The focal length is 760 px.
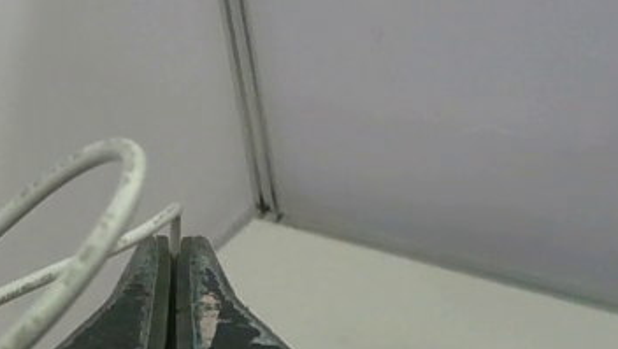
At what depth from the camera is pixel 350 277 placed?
3.273 ft

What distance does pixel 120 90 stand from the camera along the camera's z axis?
90.5 cm

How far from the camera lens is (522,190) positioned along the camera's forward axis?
0.98m

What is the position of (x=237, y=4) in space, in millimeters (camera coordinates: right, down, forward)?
(-101, -236, 1043)

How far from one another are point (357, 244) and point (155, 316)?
1062mm

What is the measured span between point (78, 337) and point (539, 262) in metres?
0.98

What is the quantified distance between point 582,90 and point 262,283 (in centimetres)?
44.5

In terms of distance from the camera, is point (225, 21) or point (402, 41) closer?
point (402, 41)

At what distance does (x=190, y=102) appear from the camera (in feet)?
3.36

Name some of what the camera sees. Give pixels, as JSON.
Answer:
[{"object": "white cable", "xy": [106, 158]}]

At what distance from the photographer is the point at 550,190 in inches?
37.77

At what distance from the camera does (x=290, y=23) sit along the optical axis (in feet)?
3.37

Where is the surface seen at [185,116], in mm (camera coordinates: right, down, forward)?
(-171, -79, 1018)

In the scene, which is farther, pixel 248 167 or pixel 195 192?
pixel 248 167

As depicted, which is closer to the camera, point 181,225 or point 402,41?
point 402,41

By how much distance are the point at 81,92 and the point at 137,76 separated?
0.10m

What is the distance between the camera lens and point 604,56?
84.8 cm

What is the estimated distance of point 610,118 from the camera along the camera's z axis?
87.9 centimetres
